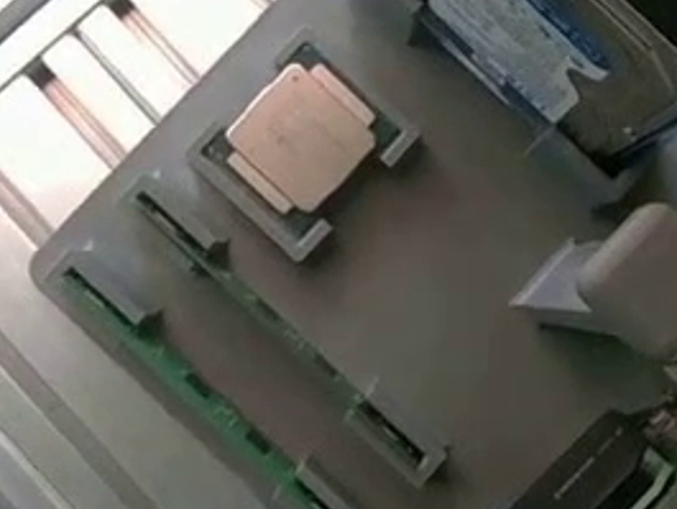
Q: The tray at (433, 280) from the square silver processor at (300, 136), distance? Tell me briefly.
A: Around 71 mm, point to point.
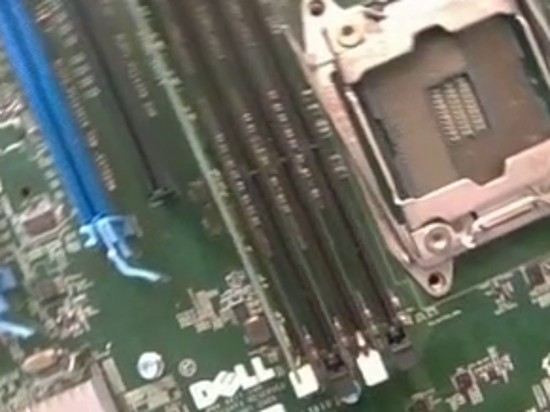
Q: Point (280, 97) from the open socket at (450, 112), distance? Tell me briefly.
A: Around 53 mm, point to point.
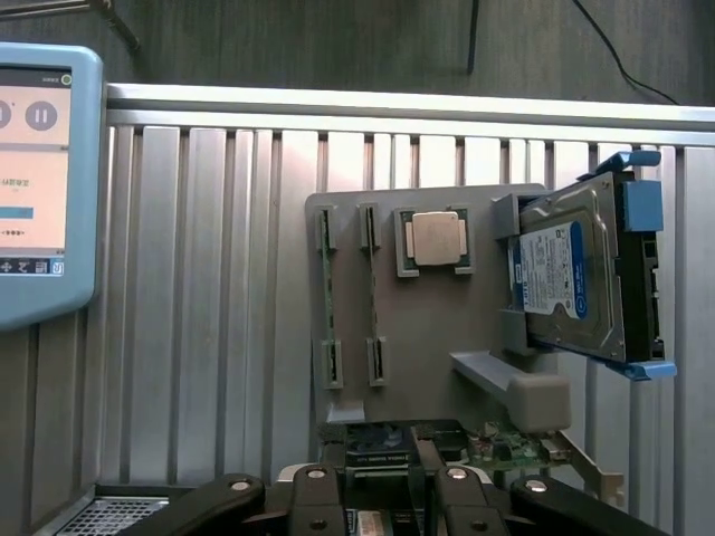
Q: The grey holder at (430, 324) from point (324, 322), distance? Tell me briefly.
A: Around 89 mm, point to point.
